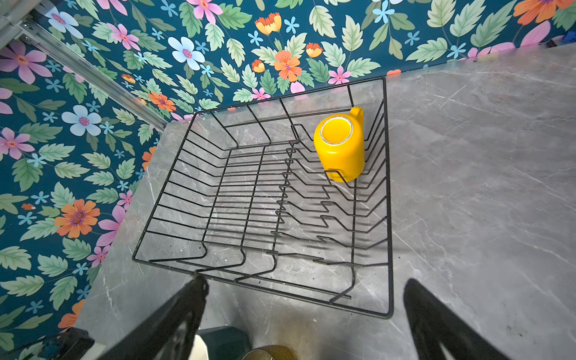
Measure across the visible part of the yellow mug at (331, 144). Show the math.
Actual span ~ 7.5 cm
Edges: (314, 145), (364, 144)
Span in the image = sqrt((364 - 314)**2 + (145 - 144)**2) = 50 px
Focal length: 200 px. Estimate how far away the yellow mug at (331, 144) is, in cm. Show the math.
Depth = focal length * actual span / span in the image = 200 * 7.5 / 50 = 30.0 cm
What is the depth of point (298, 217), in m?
0.412
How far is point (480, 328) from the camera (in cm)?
25.9
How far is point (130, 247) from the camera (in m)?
0.568
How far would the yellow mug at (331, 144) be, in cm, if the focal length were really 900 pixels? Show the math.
Depth = focal length * actual span / span in the image = 900 * 7.5 / 50 = 135.0 cm
